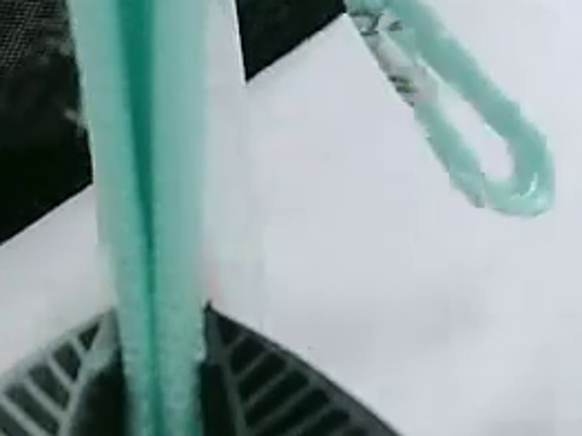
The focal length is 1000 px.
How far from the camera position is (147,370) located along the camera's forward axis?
12.2 cm

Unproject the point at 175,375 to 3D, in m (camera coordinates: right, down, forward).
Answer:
(-0.014, 0.019, 0.123)

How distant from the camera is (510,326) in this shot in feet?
1.171

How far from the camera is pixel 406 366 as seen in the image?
36.4 cm

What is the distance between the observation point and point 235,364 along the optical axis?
0.123 m

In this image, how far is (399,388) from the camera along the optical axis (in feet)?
1.182

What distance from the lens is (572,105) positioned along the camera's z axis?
1.335ft

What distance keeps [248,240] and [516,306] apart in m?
0.126

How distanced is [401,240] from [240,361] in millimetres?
282

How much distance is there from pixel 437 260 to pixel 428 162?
52 mm

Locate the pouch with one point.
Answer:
(138,49)

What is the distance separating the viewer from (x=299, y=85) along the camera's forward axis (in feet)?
1.620

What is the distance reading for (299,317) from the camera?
0.399 metres

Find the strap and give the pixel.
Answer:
(456, 105)

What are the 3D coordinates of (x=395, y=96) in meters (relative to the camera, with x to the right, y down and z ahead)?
(0.047, -0.055, 0.457)

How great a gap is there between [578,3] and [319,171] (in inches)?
5.25
